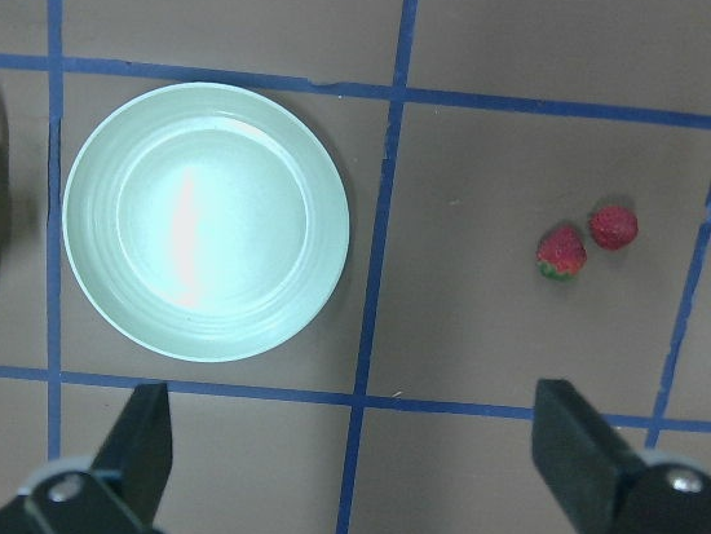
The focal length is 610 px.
Prompt: In this wrist-cam shot, is the plate seen at (207, 211) on the left or the right side of the fingers?
Response: left

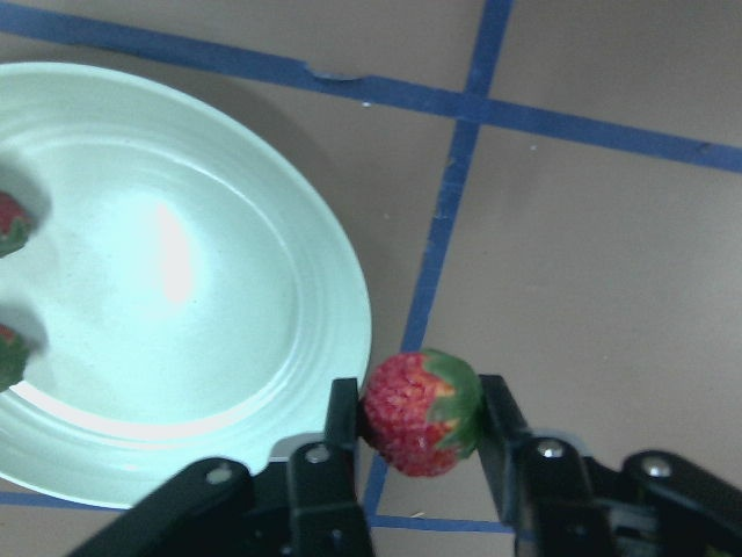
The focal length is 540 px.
Prompt: In this wrist-cam shot, is the plate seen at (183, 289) on the left or the right side of the fingers?
Response: left

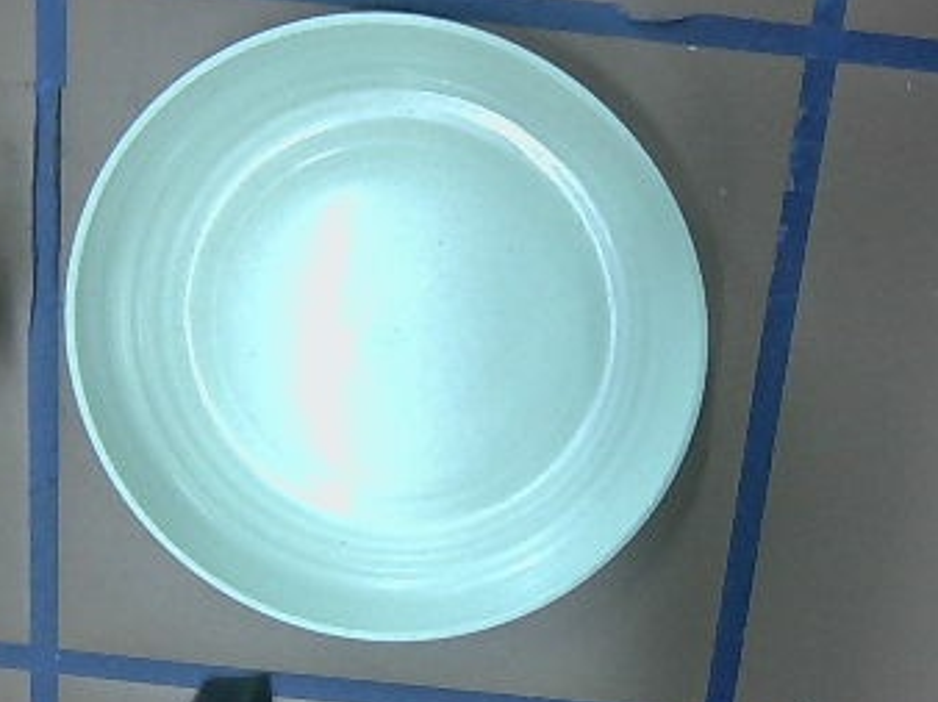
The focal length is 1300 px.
Prompt: In this wrist-cam shot, is the plate seen at (387, 281) on the left or the right side of the fingers?
Response: left

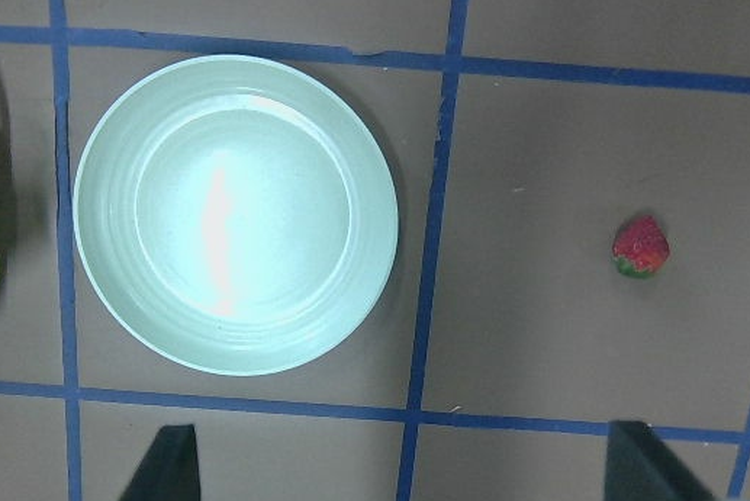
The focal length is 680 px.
Prompt: In this wrist-cam shot, is the plate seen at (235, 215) on the left or the right side of the fingers?
Response: left

